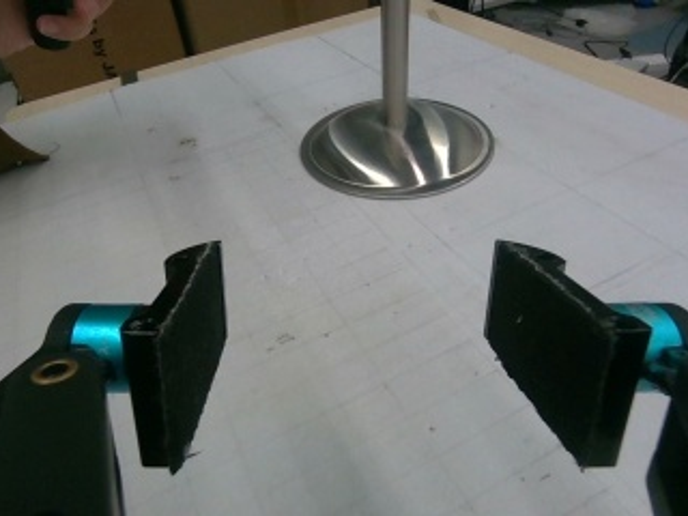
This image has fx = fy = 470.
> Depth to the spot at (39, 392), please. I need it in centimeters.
The spot at (39, 392) sits about 5.8 cm away.
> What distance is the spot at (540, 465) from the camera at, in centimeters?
Depth: 18.7 cm.
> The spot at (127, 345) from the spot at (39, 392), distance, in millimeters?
They're about 13 mm apart.
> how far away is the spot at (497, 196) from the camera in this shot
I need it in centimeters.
31.4 cm.
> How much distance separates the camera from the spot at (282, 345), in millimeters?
About 235 mm.
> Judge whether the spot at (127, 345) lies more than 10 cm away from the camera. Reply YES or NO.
NO
